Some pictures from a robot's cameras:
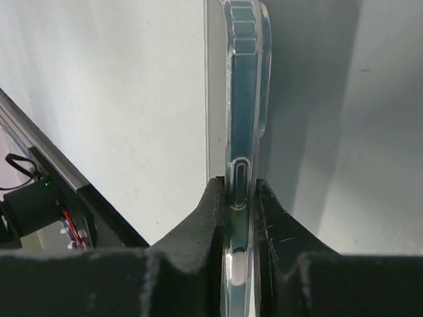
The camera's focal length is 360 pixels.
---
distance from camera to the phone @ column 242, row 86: 10 cm.
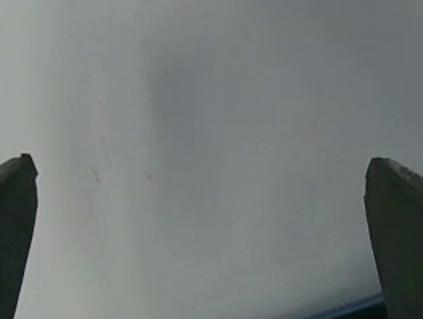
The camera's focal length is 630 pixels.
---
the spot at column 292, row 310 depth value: 19 cm.
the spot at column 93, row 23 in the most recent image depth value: 21 cm.
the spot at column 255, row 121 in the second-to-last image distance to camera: 11 cm.
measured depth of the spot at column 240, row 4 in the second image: 19 cm.
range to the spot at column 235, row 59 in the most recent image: 19 cm.
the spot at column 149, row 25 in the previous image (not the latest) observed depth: 22 cm.
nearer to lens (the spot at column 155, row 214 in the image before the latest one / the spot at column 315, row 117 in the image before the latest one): The spot at column 315, row 117 in the image before the latest one.
